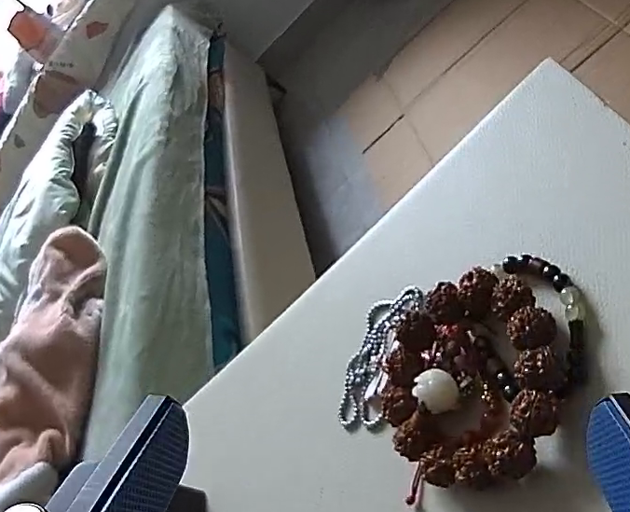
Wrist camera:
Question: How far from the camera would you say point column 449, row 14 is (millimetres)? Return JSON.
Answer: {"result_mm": 1213}

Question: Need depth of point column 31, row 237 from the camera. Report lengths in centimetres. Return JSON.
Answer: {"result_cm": 88.0}

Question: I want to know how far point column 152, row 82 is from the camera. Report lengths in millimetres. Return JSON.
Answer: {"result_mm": 1099}

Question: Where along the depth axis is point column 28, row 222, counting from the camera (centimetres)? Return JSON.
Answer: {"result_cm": 90.9}

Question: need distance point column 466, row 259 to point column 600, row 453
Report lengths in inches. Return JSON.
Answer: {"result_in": 6.7}

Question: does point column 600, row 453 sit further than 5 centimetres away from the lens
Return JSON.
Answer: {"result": true}

